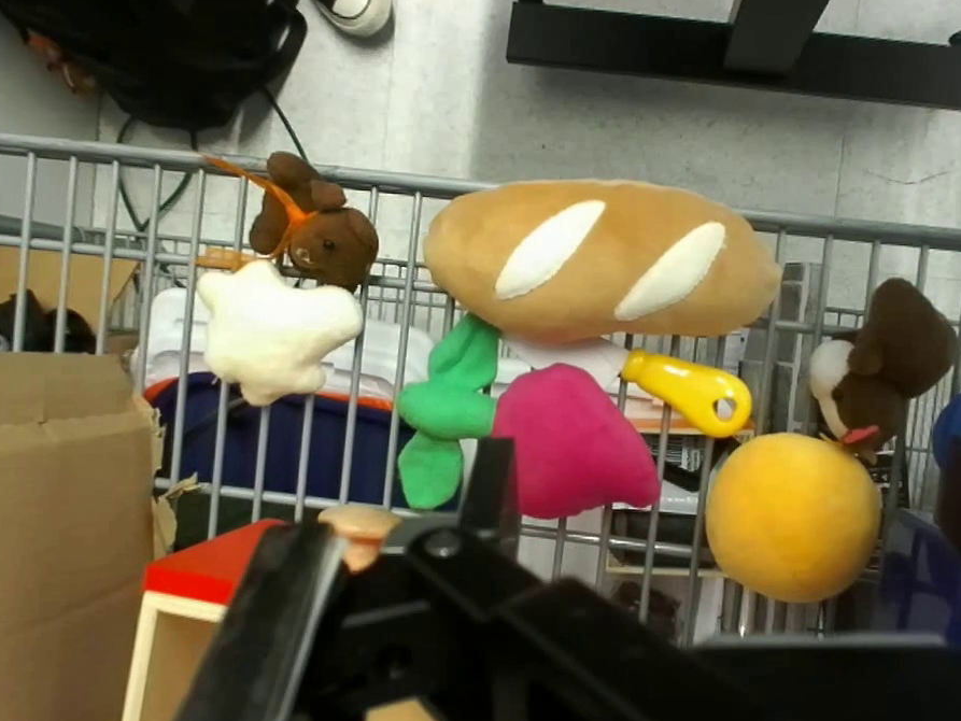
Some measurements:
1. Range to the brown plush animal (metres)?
Roughly 0.301 m
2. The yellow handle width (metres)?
Roughly 0.023 m
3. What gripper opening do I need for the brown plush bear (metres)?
Roughly 0.036 m
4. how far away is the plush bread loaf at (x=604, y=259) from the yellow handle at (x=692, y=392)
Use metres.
Roughly 0.074 m
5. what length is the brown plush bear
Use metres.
Roughly 0.053 m
